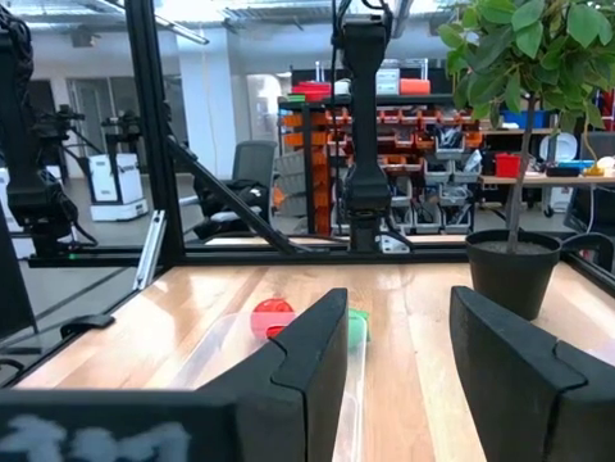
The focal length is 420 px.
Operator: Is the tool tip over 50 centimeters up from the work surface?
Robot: No
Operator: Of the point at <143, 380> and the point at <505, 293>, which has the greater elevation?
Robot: The point at <505, 293>
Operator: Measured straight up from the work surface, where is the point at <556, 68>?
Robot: 29.8 centimeters
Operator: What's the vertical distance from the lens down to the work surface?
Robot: 26.9 centimeters
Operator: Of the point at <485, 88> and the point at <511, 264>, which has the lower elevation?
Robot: The point at <511, 264>
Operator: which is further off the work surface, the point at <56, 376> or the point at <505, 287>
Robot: The point at <505, 287>
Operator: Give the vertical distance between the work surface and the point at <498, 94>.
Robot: 27.7 centimeters
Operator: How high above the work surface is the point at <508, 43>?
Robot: 32.1 centimeters
